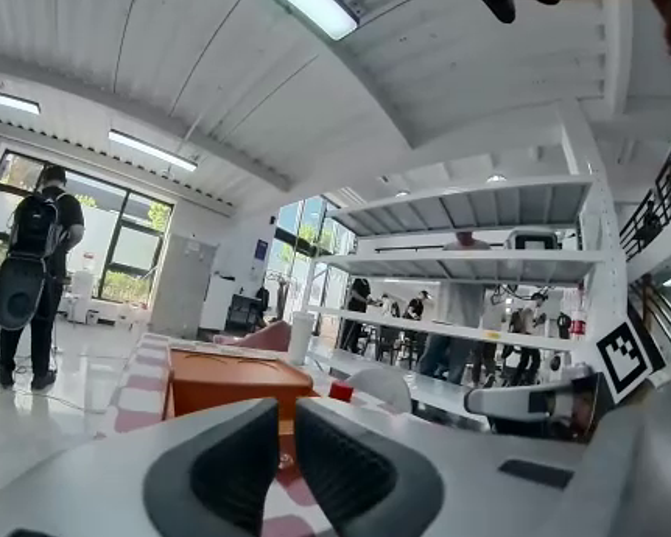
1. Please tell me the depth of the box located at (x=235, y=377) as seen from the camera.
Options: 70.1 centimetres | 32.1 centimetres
32.1 centimetres
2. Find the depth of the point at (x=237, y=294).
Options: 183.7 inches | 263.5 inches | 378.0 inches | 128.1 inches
183.7 inches
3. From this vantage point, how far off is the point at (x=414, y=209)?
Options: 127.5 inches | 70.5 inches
70.5 inches
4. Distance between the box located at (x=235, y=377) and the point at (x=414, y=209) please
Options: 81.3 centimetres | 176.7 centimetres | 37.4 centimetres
176.7 centimetres
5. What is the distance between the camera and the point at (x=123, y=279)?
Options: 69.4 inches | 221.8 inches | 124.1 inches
124.1 inches
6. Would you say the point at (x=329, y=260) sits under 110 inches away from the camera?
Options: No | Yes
Yes
